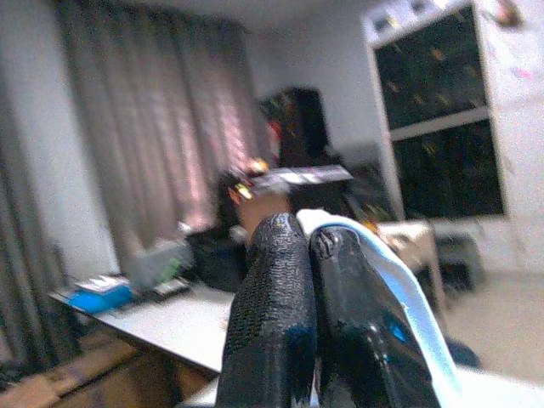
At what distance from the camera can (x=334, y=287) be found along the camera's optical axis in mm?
66

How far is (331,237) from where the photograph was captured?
0.080 meters

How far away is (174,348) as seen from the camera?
0.888 meters

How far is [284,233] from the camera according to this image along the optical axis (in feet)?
0.263

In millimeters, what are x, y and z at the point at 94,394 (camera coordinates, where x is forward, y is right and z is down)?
(1006, -527, 555)

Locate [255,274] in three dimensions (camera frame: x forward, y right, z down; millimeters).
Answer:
(70, -4, 14)

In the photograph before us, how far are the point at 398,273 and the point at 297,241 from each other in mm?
50

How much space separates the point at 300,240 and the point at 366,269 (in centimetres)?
1.6

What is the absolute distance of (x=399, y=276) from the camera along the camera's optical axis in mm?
112

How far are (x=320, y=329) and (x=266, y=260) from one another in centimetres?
1.8

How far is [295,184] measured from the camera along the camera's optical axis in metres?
0.950

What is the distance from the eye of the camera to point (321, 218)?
91 millimetres

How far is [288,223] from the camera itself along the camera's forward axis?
8.5cm

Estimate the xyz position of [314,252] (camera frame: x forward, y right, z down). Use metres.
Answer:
(0.079, 0.009, 0.011)

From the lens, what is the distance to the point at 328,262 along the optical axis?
0.073 m
